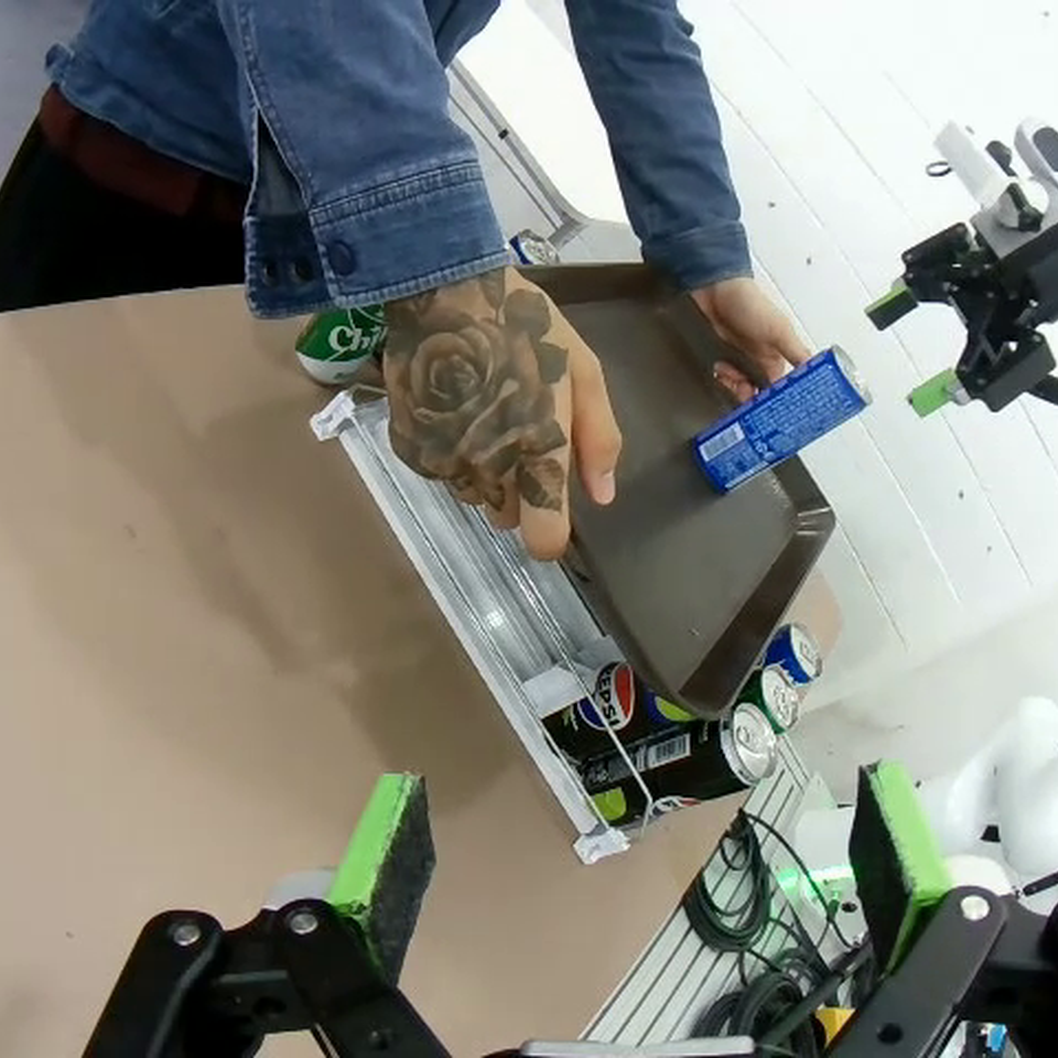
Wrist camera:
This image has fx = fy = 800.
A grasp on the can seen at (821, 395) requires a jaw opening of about 0.051 meters.
